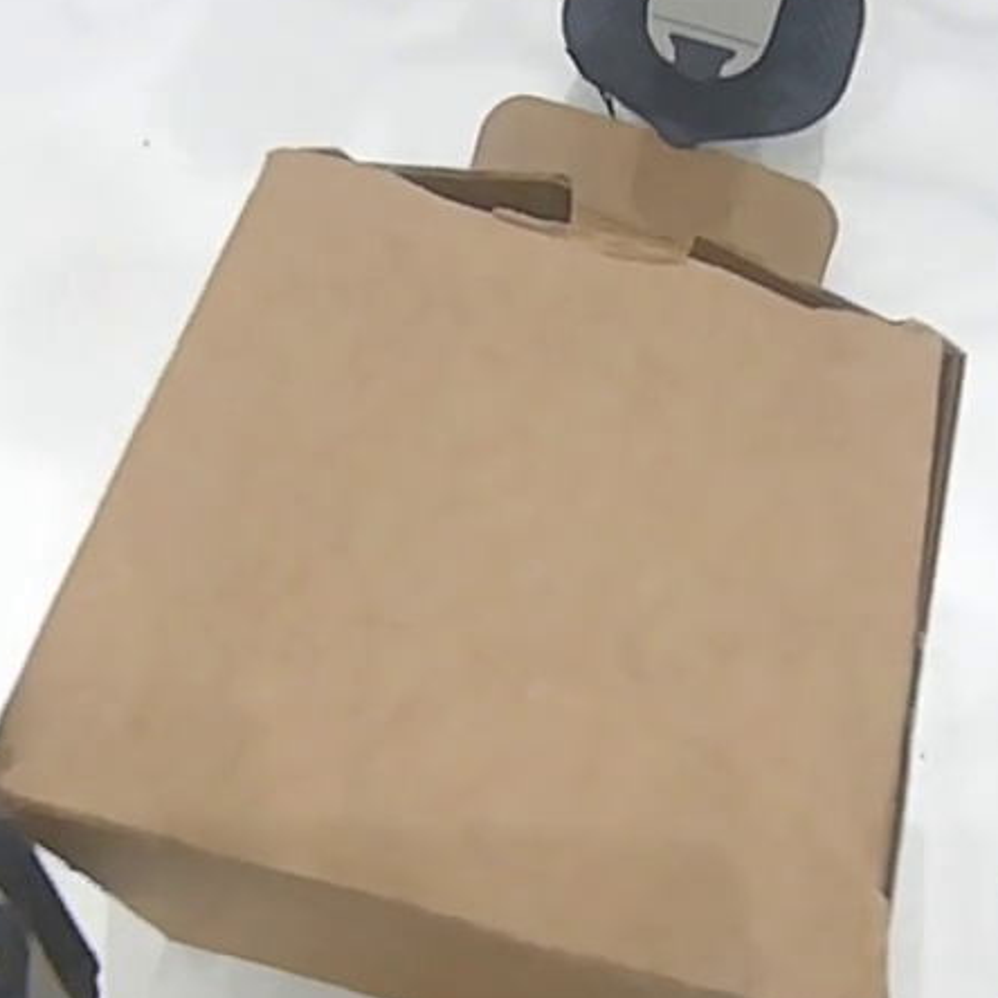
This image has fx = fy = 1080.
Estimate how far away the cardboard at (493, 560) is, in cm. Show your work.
Physical size ≈ 8.0 cm
Endpoints: (127, 454), (915, 683)
Size in pixels = sqrt((915 - 127)^2 + (683 - 454)^2) = 821 px
Distance from the camera = focal length * physical size / size in pixels = 1080 * 8.0 / 821 = 10.5 cm
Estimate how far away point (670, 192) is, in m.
0.22
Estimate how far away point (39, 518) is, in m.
0.19
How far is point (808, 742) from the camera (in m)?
0.10
